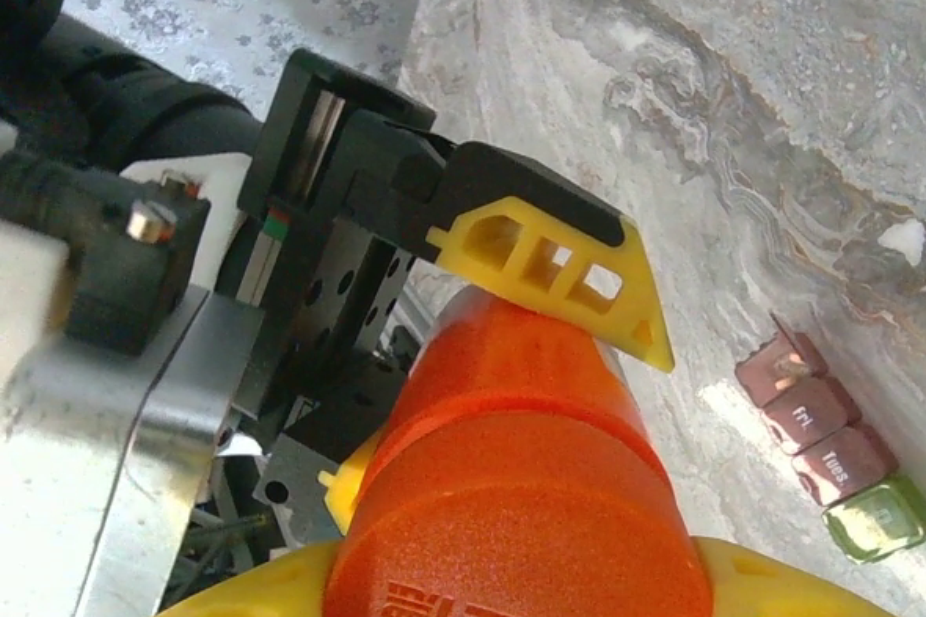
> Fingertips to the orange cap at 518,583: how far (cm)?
2.3
